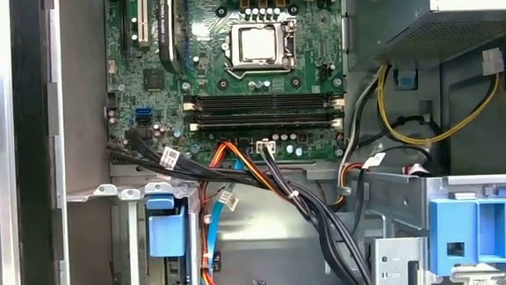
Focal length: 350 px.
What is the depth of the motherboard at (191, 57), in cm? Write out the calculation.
Physical size ≈ 24.4 cm
Edge pixels: (107, 57), (342, 57)
Size in the image = 342 - 107 = 235 px
Distance = focal length · physical size / size in the image = 350 · 24.4 / 235 = 36.3 cm
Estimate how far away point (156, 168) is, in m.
0.304
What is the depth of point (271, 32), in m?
0.356
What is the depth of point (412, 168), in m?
0.305
